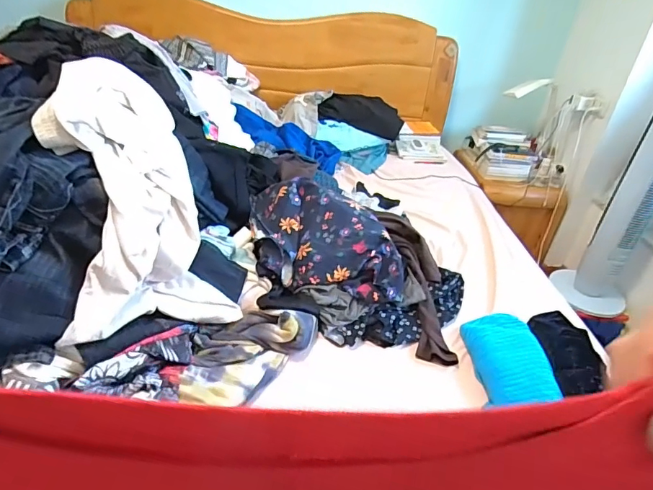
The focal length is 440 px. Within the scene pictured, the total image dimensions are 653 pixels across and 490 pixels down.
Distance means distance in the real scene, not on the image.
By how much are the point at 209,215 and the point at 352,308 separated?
42.3 cm

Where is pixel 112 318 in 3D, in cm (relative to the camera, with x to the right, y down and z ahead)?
(-38.7, 13.3, 78.8)

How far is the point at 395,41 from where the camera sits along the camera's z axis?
188.1cm

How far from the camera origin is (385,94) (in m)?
2.005

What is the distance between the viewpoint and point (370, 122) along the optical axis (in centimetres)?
187.5

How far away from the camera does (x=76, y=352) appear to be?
29.38 inches

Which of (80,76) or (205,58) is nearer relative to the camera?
(80,76)

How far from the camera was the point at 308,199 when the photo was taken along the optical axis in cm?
119.7

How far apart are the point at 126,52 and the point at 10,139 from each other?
35.3cm

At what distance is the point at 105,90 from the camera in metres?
0.840

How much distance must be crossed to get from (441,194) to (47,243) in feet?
4.345

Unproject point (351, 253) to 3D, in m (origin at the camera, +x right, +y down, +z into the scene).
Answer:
(0.060, 0.020, 1.055)

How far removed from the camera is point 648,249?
1.622m

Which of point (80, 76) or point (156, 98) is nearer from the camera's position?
point (80, 76)

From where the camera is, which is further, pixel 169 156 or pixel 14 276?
pixel 169 156

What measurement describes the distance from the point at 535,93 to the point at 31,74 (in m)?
1.947

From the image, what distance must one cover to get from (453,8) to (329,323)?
7.192ft

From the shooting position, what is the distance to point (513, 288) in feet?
3.958

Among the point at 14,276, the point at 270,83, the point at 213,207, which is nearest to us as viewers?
the point at 14,276

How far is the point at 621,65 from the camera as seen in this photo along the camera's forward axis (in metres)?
1.692

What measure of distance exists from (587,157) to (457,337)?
126.6cm

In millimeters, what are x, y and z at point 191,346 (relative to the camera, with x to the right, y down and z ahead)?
(-267, 201, 862)

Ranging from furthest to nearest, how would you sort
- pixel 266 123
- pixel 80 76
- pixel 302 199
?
pixel 266 123 > pixel 302 199 > pixel 80 76
